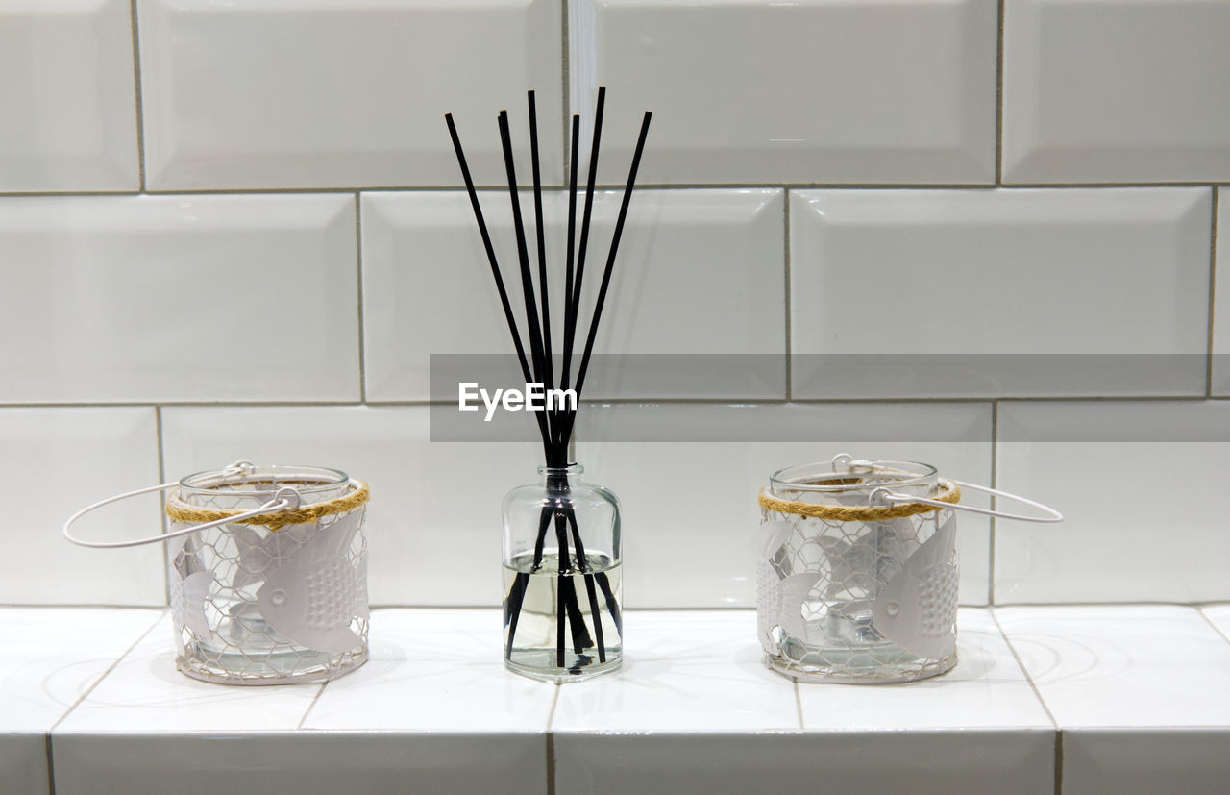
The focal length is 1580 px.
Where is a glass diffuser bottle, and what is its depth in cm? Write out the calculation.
Pixel: (562, 578)
Edges: (560, 466), (565, 681)
Apparent span = √((565 − 560)² + (681 − 466)²) = 215 px
Real span ≈ 9.4 cm
Depth = focal length × real span ÷ apparent span = 1580 × 9.4 ÷ 215 = 69.1 cm
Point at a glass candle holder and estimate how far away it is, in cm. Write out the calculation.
Pixel: (857, 575)
Edges: (835, 459), (877, 681)
Apparent span = √((877 − 835)² + (681 − 459)²) = 226 px
Real span ≈ 9.7 cm
Depth = focal length × real span ÷ apparent span = 1580 × 9.7 ÷ 226 = 67.8 cm
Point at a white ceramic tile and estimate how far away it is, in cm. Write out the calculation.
Pixel: (646, 304)
Edges: (365, 282), (782, 293)
Apparent span = √((782 − 365)² + (293 − 282)²) = 417 px
Real span ≈ 20.0 cm
Depth = focal length × real span ÷ apparent span = 1580 × 20.0 ÷ 417 = 75.8 cm
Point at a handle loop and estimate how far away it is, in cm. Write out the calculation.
Pixel: (235, 469)
Edges: (62, 531), (297, 491)
Apparent span = √((297 − 62)² + (531 − 491)²) = 238 px
Real span ≈ 10.1 cm
Depth = focal length × real span ÷ apparent span = 1580 × 10.1 ÷ 238 = 67.1 cm
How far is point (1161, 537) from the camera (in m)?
0.77
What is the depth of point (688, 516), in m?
0.77
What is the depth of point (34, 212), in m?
0.77
